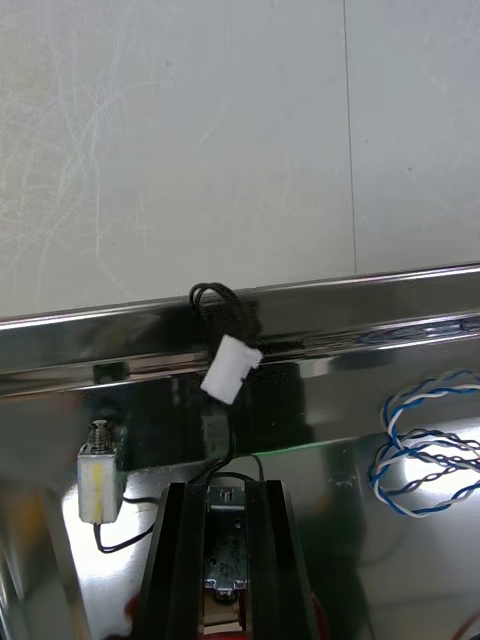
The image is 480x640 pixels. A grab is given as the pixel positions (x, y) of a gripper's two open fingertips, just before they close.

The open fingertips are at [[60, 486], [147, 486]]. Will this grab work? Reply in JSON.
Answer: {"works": true}

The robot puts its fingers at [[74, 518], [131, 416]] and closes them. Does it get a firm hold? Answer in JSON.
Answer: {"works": true}

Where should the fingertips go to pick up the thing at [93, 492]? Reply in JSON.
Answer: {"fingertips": [[46, 464], [160, 461]]}

